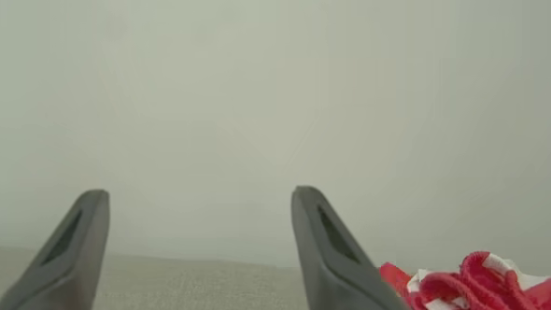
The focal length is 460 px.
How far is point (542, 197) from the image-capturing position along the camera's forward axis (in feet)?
2.053

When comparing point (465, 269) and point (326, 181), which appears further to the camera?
point (326, 181)

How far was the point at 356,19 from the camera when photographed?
561 millimetres

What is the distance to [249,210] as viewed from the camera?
616 millimetres

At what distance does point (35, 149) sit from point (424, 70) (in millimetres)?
507

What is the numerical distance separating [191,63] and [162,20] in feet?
0.204

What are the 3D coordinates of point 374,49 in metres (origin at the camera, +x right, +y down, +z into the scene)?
(0.114, -0.125, 0.571)

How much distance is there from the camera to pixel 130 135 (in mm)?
585

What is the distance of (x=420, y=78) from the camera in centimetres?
58.1

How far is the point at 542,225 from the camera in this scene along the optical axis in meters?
0.635

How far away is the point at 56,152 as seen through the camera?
0.586 metres

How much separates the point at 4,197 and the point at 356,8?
525mm

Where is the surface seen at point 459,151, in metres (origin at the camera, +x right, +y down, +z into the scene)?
(0.227, -0.003, 0.606)

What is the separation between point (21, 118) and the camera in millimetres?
573

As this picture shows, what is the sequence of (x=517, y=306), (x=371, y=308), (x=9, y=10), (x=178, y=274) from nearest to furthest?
(x=371, y=308)
(x=517, y=306)
(x=178, y=274)
(x=9, y=10)

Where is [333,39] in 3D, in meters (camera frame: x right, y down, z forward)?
(0.067, -0.136, 0.566)

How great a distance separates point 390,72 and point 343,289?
0.524 m

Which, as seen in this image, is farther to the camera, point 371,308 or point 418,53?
point 418,53

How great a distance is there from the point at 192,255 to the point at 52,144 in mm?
244

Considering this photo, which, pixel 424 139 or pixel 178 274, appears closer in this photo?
pixel 178 274

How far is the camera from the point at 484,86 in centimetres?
58.7

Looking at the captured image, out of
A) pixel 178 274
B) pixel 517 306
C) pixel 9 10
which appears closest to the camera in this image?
pixel 517 306

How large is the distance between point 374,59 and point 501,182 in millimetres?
230
